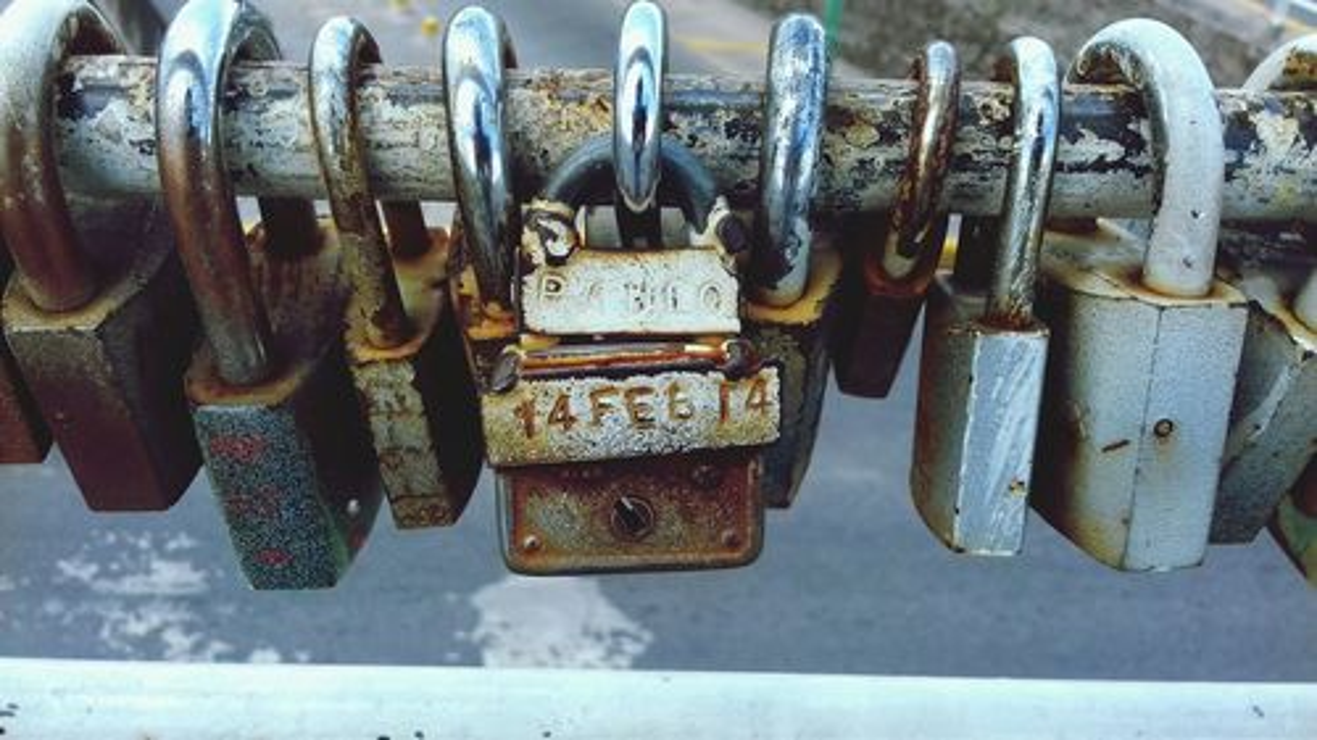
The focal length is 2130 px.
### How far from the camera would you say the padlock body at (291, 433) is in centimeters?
Estimated at 33.6 centimetres.

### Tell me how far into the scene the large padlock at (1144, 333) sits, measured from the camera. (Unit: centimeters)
It's about 33.2 centimetres away.

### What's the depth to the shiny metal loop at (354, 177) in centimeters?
Somewhere near 31.0 centimetres.

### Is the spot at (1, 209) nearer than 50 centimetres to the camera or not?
Yes

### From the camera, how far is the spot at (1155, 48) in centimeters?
Maybe 32.7 centimetres.

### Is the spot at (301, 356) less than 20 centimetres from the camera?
No

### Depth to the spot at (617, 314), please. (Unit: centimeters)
Maybe 31.3 centimetres.

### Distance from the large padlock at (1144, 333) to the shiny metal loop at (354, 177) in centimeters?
Somewhere around 12.4 centimetres.

